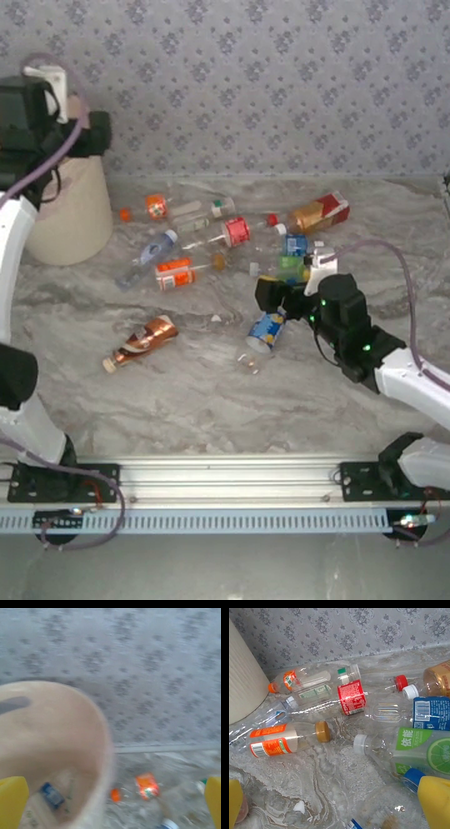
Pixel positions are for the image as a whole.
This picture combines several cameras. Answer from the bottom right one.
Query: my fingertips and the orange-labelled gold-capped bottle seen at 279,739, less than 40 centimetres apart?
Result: yes
